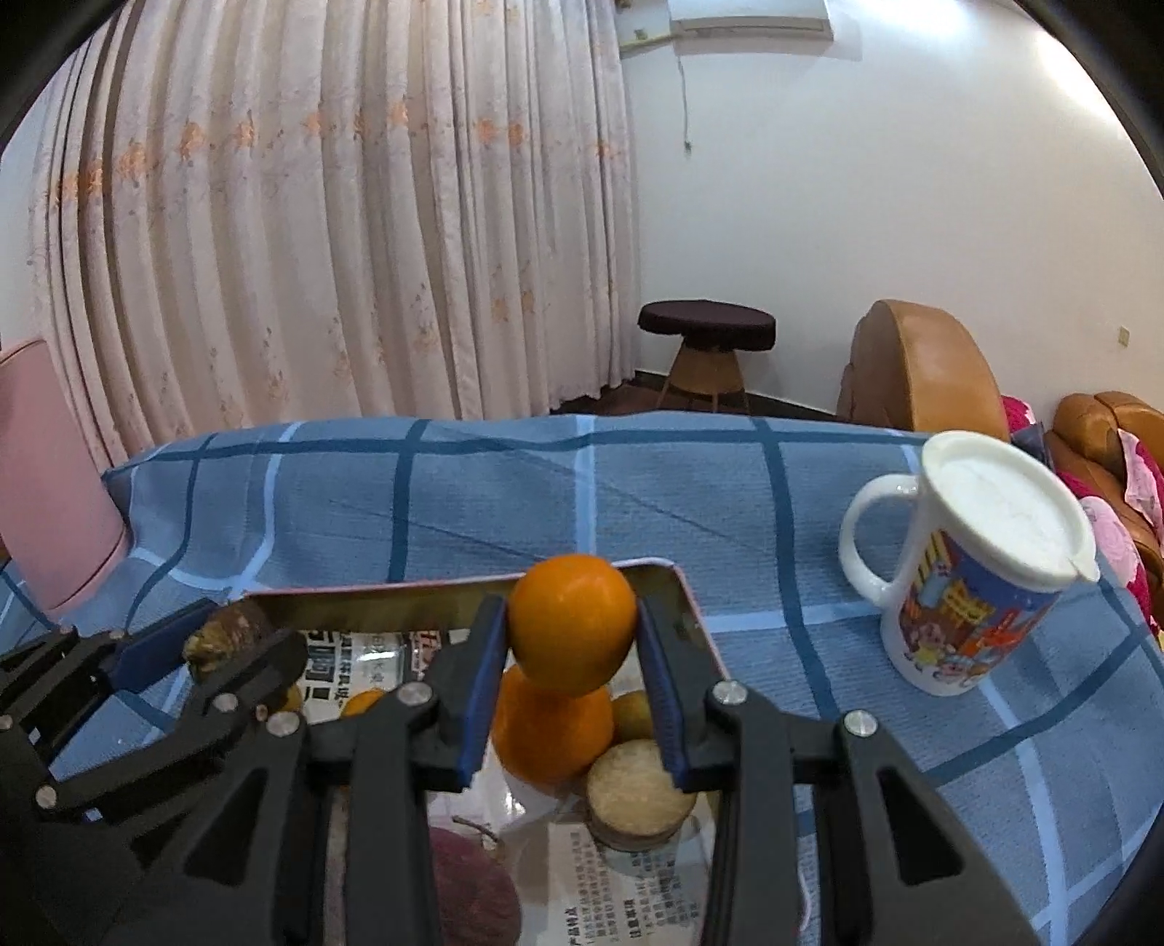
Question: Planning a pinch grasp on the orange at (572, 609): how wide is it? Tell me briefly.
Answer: Something like 3.1 centimetres.

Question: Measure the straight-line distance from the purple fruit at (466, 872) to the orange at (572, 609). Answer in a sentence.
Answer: They're about 7.7 centimetres apart.

